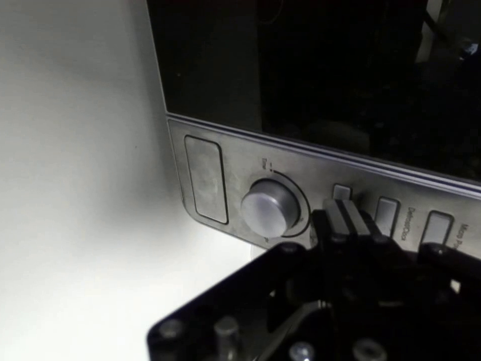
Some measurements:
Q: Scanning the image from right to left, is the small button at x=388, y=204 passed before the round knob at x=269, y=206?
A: yes
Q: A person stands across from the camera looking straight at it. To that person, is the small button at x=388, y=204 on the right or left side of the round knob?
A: left
